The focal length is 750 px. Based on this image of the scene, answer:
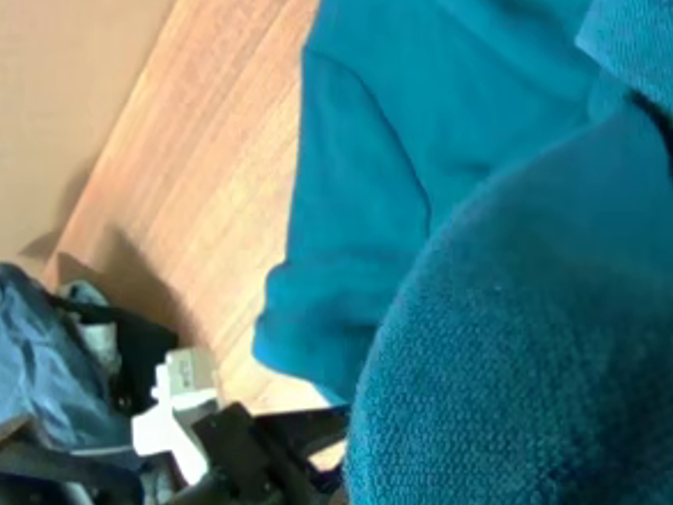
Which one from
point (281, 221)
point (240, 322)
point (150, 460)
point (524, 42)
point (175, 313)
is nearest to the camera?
point (524, 42)

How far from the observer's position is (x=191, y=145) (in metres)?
0.576

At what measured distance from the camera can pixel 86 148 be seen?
0.680 metres

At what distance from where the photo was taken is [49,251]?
79.5 centimetres

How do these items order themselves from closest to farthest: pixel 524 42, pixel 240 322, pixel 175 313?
1. pixel 524 42
2. pixel 240 322
3. pixel 175 313

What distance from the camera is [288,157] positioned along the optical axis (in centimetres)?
48.8

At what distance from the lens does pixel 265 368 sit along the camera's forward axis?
0.535 m

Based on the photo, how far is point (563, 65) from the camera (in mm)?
311

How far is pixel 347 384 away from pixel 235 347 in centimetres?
14.2

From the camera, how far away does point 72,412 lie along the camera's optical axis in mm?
574

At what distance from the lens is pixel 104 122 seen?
0.663m

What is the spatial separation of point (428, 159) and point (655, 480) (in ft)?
1.044

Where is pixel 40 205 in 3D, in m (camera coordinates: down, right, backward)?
(-0.041, -0.265, -0.726)

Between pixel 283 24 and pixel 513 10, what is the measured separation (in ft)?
0.638

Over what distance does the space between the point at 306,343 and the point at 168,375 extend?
9.1 centimetres

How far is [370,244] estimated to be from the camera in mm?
426

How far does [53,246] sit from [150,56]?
0.898 feet

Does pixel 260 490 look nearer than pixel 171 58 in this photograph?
Yes

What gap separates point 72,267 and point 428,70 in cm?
50.8

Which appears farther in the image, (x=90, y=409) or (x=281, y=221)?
(x=90, y=409)

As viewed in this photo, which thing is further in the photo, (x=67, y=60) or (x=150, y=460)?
(x=67, y=60)

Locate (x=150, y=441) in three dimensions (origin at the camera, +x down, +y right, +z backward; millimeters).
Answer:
(97, -93, -393)

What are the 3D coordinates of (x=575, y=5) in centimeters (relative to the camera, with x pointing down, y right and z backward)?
(-9.9, 9.6, -29.2)
